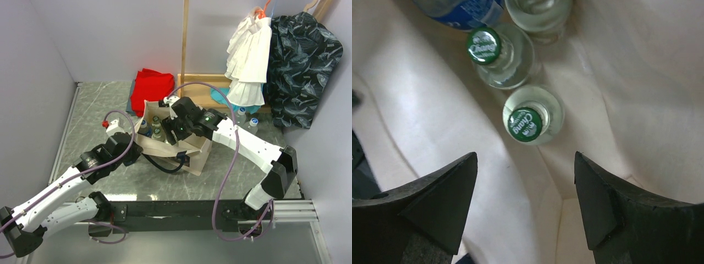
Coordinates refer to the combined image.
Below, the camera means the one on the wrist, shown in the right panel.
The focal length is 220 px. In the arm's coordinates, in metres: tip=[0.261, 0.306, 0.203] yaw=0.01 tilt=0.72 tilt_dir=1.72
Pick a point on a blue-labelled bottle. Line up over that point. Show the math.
Blue-labelled bottle: pixel (462, 11)
Going straight down, the gripper lands at: (535, 139)
Gap right in the image: about -0.054 m
Gap up in the image: about 0.107 m
Image right, in the arm's axes = (cos(yaw), sin(yaw)) = (cos(0.01), sin(0.01)) = (1.000, 0.010)
Image up, in the arm's axes = (-sin(yaw), cos(yaw)) = (-0.010, 1.000)
Move = gap right * image right + gap up * image up = -0.054 * (1.000, 0.010) + 0.107 * (-0.010, 1.000) = (-0.055, 0.106) m
Goal = tip + move = (0.261, 0.306) + (-0.055, 0.106) = (0.206, 0.412) m
Distance to move = sqrt((-0.055)^2 + 0.106^2) = 0.119 m
Already lined up (within 0.02 m)? 0.119 >= 0.02, so no
